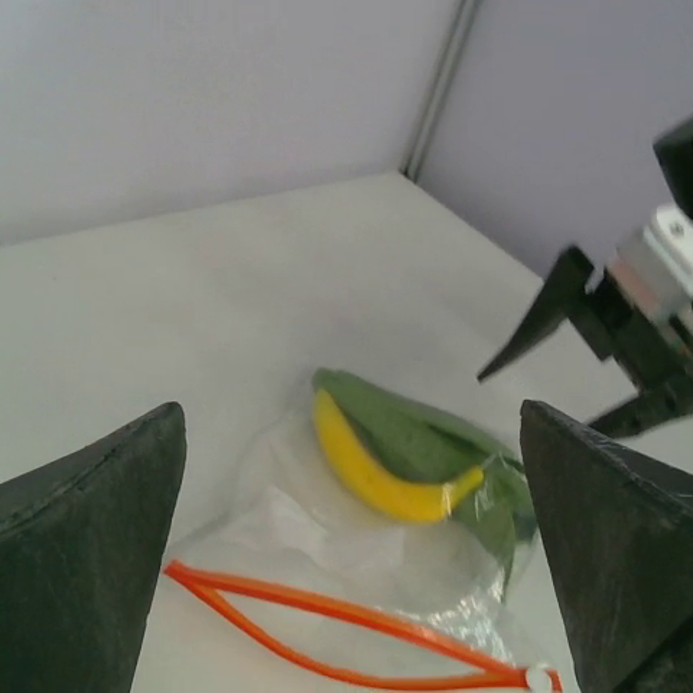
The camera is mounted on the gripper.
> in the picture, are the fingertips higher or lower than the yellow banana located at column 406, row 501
higher
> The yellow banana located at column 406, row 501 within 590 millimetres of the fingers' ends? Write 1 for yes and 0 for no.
1
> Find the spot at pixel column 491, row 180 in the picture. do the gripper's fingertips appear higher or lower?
lower
